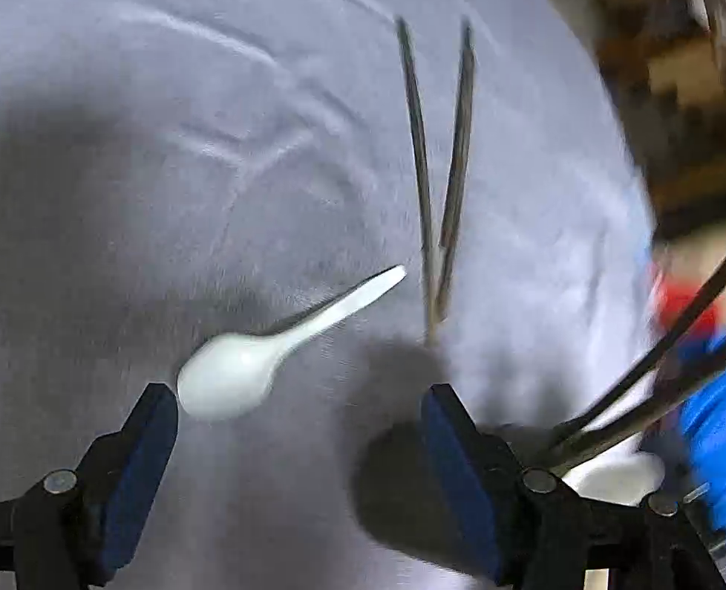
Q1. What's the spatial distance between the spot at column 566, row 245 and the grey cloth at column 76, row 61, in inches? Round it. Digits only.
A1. 14

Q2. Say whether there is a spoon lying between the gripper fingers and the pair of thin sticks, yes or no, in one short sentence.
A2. Yes, a spoon is lying there.

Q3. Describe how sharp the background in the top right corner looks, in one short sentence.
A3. The background in the top right corner is blurry.

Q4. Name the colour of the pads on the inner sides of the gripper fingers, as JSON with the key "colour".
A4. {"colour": "blue"}

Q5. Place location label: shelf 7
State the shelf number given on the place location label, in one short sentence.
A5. The label gives shelf 7.

